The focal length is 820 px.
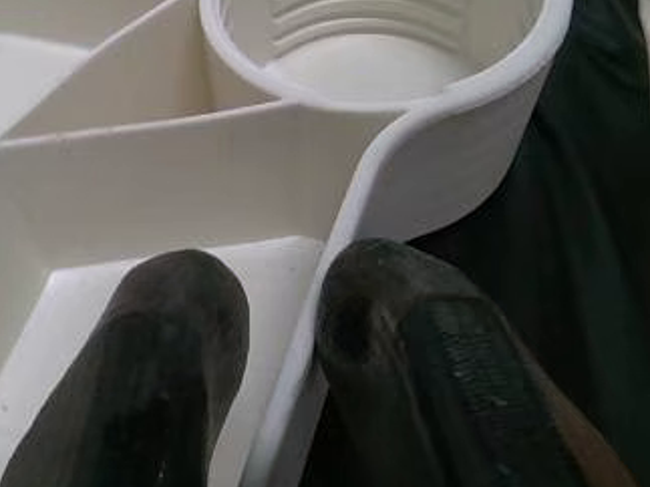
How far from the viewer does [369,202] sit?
0.11 meters

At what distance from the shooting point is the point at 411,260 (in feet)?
0.28

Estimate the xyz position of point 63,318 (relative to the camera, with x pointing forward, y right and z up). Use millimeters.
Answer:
(137, -45, -13)

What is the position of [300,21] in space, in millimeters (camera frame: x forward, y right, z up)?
(161, -5, 44)

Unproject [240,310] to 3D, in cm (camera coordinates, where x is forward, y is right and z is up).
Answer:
(9.1, -1.0, -0.7)

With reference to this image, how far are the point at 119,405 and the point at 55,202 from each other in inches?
2.97

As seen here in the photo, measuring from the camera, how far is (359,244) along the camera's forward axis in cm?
9.4

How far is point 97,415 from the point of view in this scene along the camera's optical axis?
0.212 feet

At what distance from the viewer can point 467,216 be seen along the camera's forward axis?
158mm

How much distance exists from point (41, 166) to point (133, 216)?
1.8 centimetres

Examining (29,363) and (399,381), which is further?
(29,363)

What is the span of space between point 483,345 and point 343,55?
10.0cm

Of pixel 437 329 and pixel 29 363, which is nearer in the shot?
pixel 437 329

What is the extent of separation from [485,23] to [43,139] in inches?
3.31

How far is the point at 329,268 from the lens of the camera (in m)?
0.10

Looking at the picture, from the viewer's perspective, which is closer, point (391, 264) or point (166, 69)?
point (391, 264)

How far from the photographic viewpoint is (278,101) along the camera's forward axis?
0.12 meters

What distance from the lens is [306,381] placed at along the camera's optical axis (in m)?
0.10

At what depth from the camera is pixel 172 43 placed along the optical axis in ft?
0.48

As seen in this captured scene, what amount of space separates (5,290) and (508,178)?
0.10 m
